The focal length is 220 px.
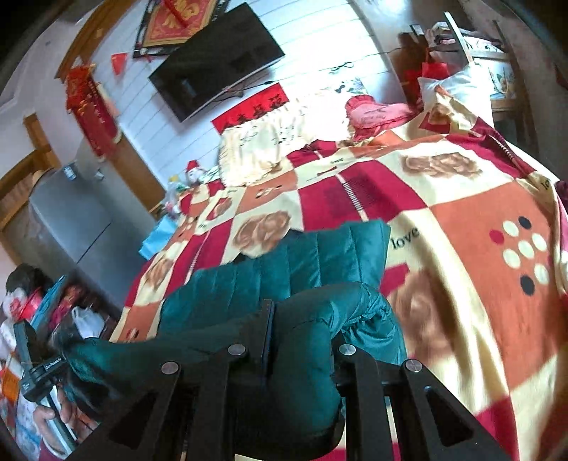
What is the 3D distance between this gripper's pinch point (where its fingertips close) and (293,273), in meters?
0.186

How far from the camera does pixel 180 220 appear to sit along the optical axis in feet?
3.729

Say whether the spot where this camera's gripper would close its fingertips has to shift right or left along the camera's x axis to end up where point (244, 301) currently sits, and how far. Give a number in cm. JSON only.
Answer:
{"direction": "left", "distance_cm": 6.3}

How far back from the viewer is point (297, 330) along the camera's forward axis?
97 millimetres

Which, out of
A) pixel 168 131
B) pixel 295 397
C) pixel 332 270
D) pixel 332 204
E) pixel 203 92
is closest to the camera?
pixel 295 397

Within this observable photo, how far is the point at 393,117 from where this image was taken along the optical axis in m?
0.717

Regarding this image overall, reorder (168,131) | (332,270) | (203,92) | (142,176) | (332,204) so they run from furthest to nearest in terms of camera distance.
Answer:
(142,176), (168,131), (203,92), (332,204), (332,270)

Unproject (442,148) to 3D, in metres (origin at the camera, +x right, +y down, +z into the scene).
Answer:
(0.442, -0.293, 0.451)

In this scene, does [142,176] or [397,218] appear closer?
[397,218]

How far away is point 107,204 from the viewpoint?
1.533m

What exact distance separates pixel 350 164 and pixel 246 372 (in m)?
0.668

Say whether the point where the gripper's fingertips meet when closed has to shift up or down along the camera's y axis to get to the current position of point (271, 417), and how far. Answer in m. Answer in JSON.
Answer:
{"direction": "down", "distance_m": 0.024}

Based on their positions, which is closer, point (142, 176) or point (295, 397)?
point (295, 397)

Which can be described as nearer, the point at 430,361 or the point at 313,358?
the point at 313,358

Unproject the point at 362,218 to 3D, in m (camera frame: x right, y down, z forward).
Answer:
(0.159, -0.069, 0.430)

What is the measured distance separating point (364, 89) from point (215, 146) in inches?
38.44

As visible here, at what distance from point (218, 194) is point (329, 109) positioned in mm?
741

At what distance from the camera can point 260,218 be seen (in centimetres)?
67.0

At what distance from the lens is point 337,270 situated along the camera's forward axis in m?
0.279

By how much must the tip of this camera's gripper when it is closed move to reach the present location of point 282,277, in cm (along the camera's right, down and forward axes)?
(-0.7, 0.2, 19.2)

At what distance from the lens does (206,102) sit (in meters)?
0.954

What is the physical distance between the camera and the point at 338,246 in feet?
0.994

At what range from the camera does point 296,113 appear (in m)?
1.003

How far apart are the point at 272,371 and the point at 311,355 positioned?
1.7cm

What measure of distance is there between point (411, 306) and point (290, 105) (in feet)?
3.965

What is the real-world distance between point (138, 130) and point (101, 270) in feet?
3.603

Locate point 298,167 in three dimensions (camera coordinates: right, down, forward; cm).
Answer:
(5.6, -38.2, 94.9)
